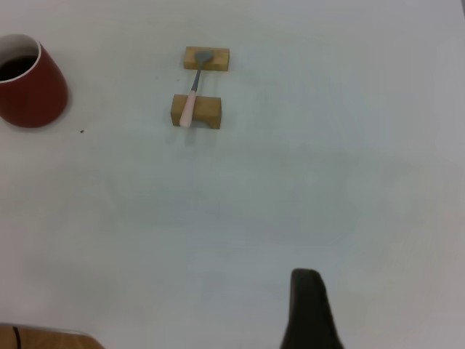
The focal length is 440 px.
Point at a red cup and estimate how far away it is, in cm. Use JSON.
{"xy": [28, 91], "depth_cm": 52.0}
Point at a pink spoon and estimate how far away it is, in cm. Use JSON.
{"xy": [191, 99], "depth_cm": 55.1}
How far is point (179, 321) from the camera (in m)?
0.452
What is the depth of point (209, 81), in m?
0.602
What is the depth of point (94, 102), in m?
0.583
